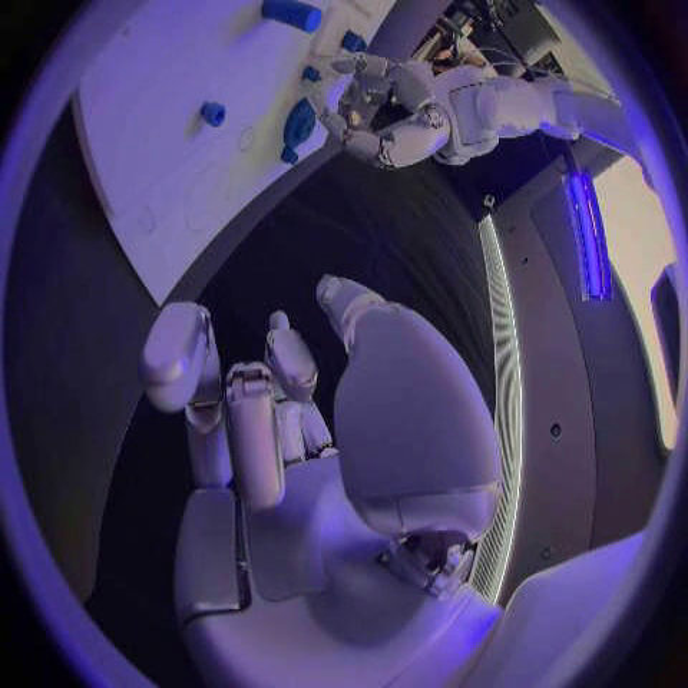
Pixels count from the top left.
### Is the gap between the camera and pixel (x=174, y=261) smaller than 260 mm?
Yes

### How far is pixel (x=174, y=261) to pixel (x=194, y=218), in millimeters? Roughly is fine.
40

### In terms of distance to the camera, which is greater: pixel (x=290, y=136) or pixel (x=194, y=218)?
pixel (x=290, y=136)

### farther from camera: pixel (x=298, y=132) or pixel (x=181, y=238)?
pixel (x=298, y=132)

### What depth does the camera see pixel (x=295, y=131) at, in millimeters? Roughly is fine.
194

### Quick check: how far is pixel (x=290, y=136) from pixel (x=298, y=132), in millimeters? Roughly is fine.
15

